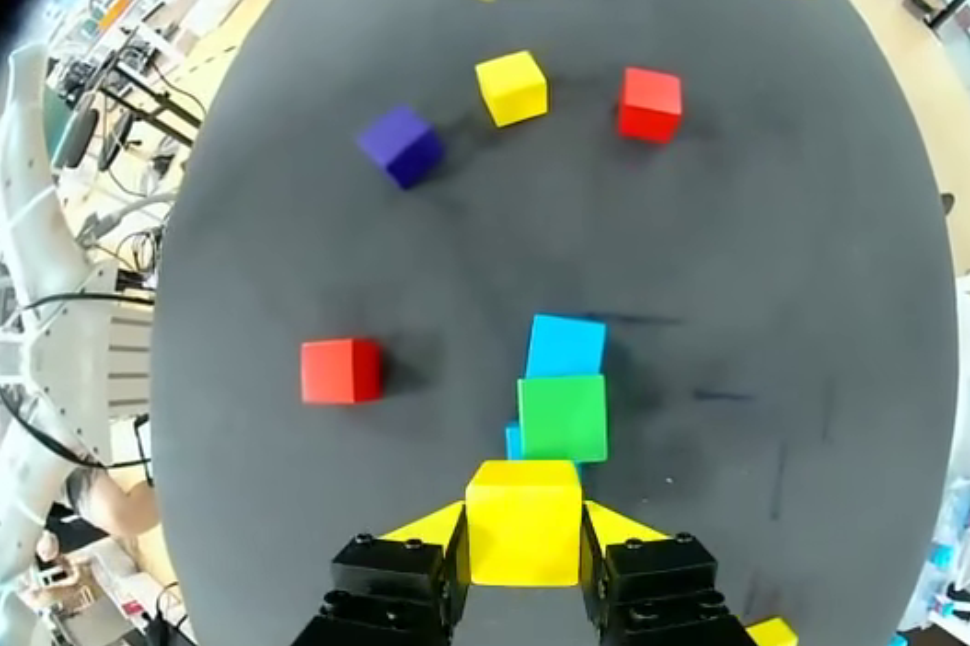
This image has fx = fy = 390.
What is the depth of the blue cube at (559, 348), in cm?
16.2
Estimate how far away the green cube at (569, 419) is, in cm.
13.2
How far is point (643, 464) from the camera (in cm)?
18.8
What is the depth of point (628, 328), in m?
0.19
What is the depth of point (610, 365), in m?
0.19
